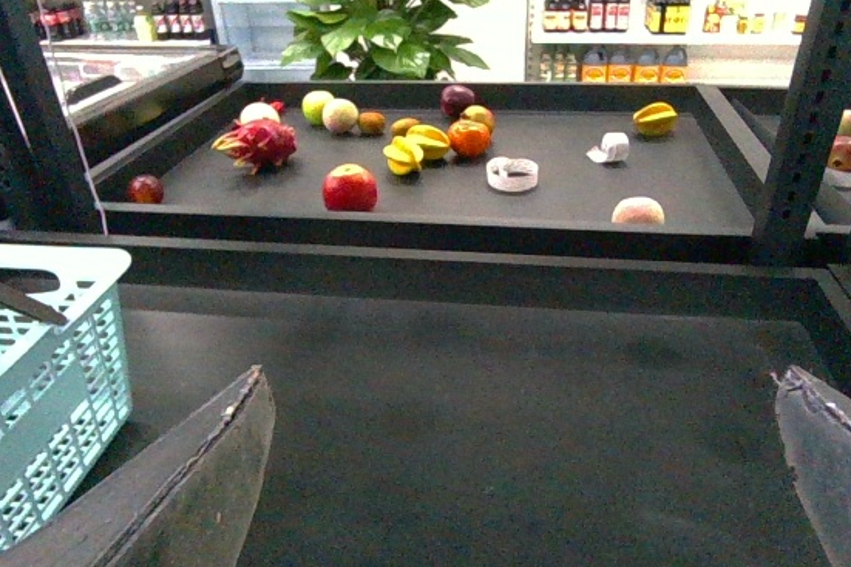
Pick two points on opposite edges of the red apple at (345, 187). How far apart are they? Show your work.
True span ≈ 9.3 cm
Endpoints: (323, 187), (376, 187)
Span in pixels = 376 − 323 = 53 px
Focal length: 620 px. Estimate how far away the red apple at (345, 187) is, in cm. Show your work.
Depth = focal length × true span / span in pixels = 620 × 9.3 / 53 = 108.8 cm
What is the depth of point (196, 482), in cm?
7.8
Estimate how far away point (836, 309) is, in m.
0.738
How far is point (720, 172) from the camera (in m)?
1.231
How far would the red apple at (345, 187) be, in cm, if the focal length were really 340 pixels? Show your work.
Depth = focal length × true span / span in pixels = 340 × 9.3 / 53 = 59.7 cm
